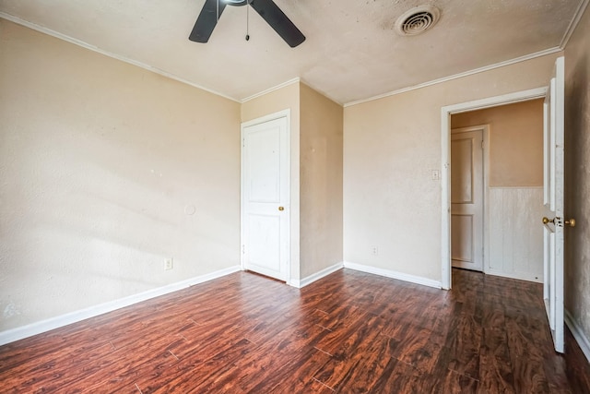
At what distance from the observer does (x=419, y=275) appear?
297 centimetres

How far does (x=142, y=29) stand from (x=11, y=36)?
92 centimetres

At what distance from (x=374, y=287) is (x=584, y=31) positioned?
2.73m

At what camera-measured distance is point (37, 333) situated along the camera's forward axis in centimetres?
192

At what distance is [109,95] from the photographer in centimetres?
229

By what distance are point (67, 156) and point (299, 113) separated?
2211 millimetres

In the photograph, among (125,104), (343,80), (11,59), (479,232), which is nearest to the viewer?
(11,59)

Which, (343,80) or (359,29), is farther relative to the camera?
(343,80)

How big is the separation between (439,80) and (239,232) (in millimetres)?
3126

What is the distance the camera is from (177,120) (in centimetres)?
278

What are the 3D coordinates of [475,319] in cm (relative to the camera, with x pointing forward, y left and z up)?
(212, -156, -106)

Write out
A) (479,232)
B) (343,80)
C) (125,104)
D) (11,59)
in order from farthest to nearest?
1. (479,232)
2. (343,80)
3. (125,104)
4. (11,59)

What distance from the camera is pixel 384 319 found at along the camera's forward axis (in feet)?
7.00

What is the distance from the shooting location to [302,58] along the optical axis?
7.86ft

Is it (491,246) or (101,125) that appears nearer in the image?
(101,125)

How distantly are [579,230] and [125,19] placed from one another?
3738mm

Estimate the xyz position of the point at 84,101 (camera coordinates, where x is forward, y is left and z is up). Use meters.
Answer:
(2.15, 1.86, 0.84)

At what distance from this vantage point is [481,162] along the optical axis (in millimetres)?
3379

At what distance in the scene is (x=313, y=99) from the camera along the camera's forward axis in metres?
3.08

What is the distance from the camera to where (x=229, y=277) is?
3.20 meters

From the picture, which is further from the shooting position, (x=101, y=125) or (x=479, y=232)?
(x=479, y=232)

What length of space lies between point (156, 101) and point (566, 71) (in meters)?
3.85

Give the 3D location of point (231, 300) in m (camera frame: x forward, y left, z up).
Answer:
(2.52, 0.65, -1.07)
